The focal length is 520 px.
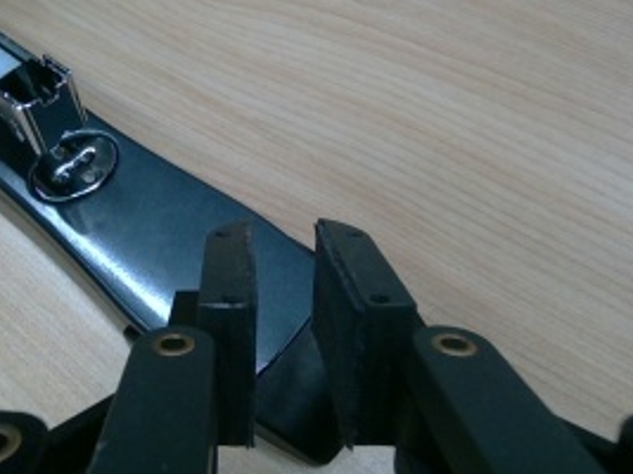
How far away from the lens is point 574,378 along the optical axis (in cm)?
15.1

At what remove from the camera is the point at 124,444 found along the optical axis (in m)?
0.05

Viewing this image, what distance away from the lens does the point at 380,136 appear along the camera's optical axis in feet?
0.62

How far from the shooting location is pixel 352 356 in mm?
77

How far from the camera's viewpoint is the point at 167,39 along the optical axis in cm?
20.5

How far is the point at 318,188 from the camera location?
0.572 feet

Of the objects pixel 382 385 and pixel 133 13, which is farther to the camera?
pixel 133 13

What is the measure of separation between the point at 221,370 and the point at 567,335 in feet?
0.39

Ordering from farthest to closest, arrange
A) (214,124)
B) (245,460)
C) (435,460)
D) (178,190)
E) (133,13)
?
1. (133,13)
2. (214,124)
3. (178,190)
4. (245,460)
5. (435,460)

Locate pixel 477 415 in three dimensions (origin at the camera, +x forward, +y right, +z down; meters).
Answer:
(0.058, 0.017, 0.019)

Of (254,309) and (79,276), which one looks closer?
(254,309)

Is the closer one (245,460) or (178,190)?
(245,460)

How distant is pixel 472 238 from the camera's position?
0.561 feet

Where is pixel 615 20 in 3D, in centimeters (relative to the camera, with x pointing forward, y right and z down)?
(23.9, 12.6, -9.3)

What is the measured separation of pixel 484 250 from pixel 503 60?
3.64 inches

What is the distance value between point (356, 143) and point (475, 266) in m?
0.06

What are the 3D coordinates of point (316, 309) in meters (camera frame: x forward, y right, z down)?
(0.100, 0.000, 0.014)

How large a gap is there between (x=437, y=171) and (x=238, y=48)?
0.307 ft

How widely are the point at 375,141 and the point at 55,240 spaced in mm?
113

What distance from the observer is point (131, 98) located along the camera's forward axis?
7.33 inches

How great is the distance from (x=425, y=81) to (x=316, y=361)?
0.438 ft

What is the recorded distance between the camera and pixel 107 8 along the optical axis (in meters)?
0.21

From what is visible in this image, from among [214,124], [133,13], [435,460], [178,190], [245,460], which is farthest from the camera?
[133,13]
